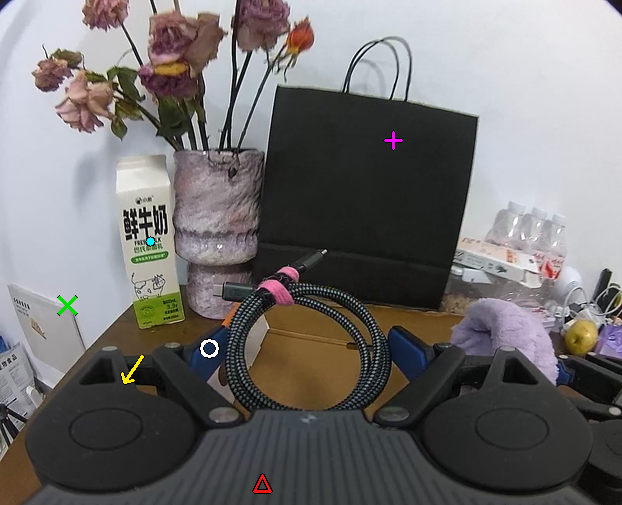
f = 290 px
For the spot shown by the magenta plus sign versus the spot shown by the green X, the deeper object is the spot shown by the green X.
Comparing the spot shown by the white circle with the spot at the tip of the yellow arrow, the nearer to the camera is the spot at the tip of the yellow arrow.
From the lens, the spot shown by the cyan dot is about 13 inches away.
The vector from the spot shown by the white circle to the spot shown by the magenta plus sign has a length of 12 inches.
